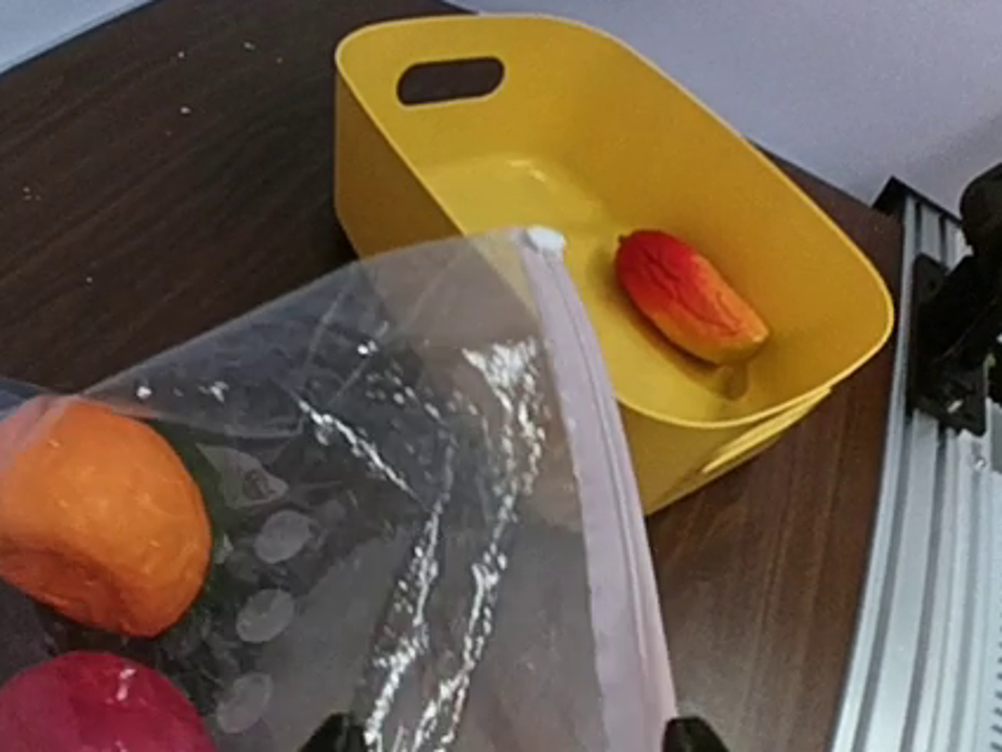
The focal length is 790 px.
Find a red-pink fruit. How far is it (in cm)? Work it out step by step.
Position in the image: (668, 279)
Opposite edges: (625, 236), (745, 356)
Size in the image = √((745 - 625)² + (356 - 236)²) = 170 px
Physical size ≈ 10.5 cm
Depth = focal length × physical size / size in the image = 790 × 10.5 / 170 = 48.8 cm
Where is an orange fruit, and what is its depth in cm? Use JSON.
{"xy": [34, 519], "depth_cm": 18.4}
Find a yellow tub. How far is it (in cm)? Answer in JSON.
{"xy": [590, 144], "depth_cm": 54.2}
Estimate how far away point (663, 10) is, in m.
0.71
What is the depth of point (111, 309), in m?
0.40
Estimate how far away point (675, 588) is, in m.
0.37
